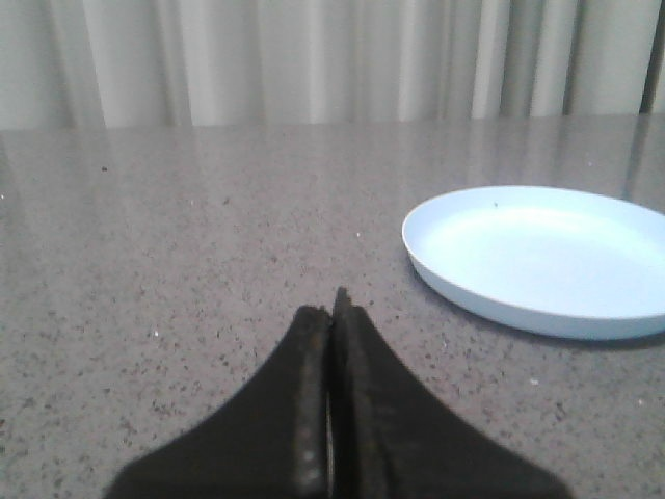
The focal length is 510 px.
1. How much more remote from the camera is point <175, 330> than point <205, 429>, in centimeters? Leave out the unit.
21
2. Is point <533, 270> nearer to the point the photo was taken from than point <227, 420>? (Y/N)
N
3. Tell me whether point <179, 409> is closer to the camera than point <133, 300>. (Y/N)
Y
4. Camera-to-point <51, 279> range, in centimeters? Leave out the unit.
33
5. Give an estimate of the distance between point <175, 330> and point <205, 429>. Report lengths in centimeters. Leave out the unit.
22
